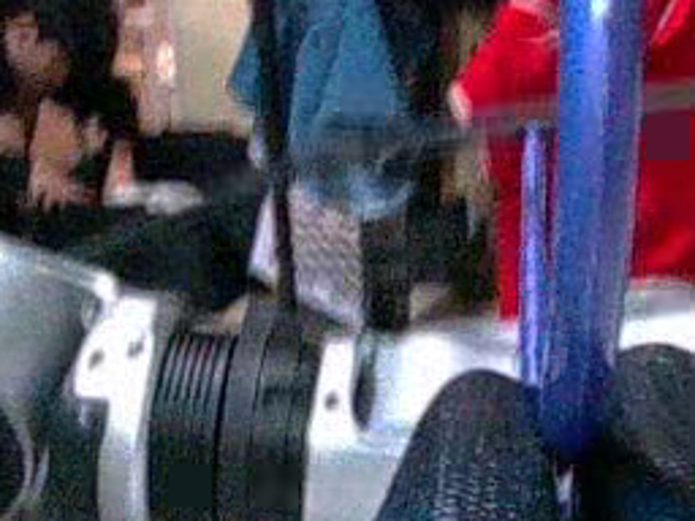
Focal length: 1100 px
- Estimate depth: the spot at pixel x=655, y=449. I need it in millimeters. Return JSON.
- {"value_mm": 74}
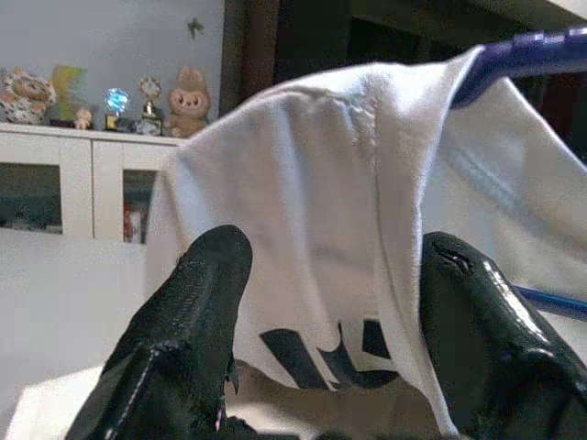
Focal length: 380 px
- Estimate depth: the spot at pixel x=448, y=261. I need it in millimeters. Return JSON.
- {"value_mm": 76}
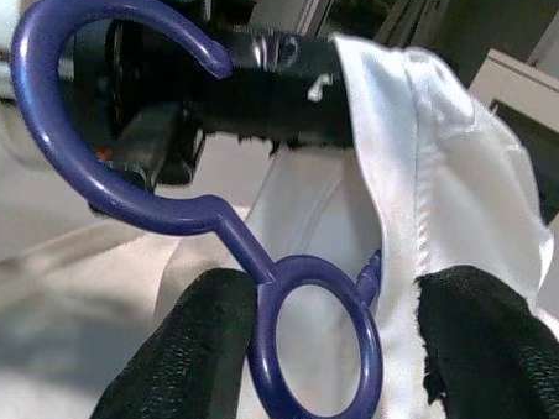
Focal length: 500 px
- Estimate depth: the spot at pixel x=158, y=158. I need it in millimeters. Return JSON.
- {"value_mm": 125}
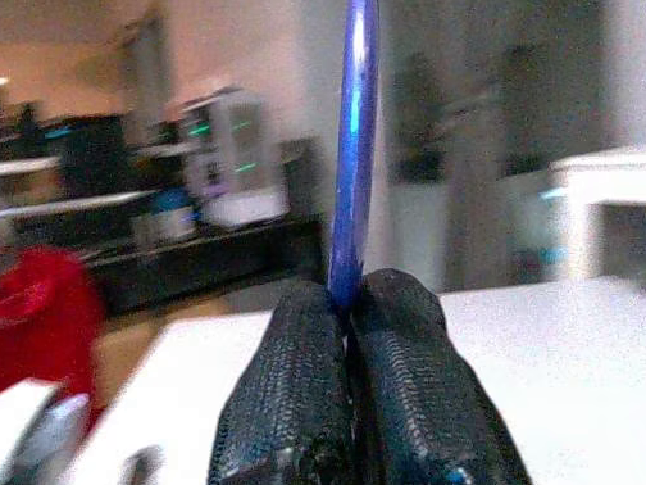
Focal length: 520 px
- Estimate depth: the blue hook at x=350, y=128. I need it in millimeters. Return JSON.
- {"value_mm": 78}
